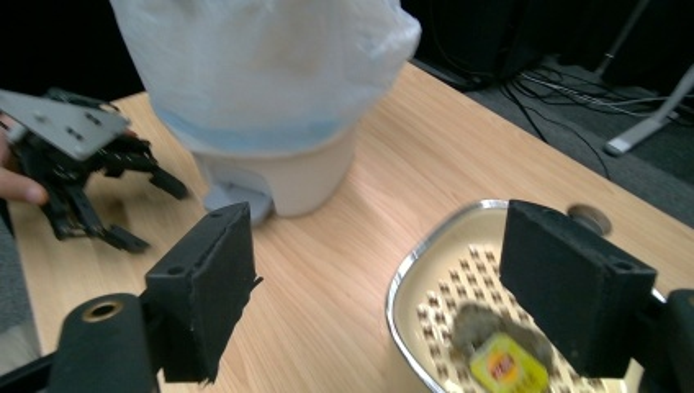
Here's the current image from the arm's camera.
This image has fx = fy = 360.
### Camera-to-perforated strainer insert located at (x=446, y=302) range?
About 21.5cm.

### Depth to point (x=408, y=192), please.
About 42.5cm.

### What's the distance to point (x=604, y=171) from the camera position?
About 145.2cm.

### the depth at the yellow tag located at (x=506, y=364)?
About 18.8cm.

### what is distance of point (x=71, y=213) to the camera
About 31.8cm.

